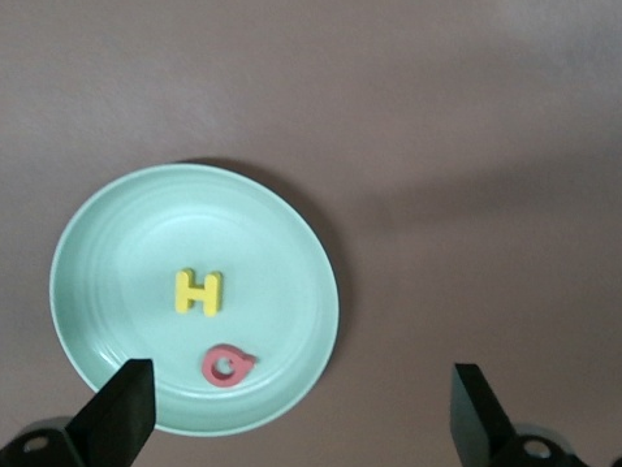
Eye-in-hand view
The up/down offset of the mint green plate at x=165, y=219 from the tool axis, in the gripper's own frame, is 31 mm up.
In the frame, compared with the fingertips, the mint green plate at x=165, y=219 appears higher.
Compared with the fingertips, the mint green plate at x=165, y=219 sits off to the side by 109 mm left.
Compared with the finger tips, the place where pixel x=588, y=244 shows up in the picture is higher.
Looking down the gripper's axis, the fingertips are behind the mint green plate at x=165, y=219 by 192 mm.
